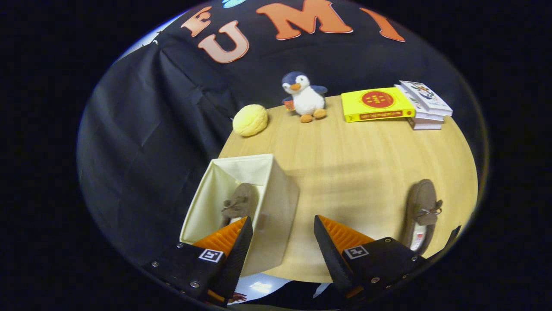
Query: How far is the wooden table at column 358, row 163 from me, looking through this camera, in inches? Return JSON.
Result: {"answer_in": 13.7}
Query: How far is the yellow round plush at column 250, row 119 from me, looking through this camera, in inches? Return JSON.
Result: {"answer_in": 21.9}
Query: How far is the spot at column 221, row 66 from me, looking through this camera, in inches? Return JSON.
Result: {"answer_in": 24.7}
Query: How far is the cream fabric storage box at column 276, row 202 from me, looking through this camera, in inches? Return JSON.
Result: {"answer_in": 9.7}
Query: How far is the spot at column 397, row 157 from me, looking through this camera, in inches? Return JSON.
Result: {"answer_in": 11.6}
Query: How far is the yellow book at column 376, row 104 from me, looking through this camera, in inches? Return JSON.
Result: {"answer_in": 14.5}
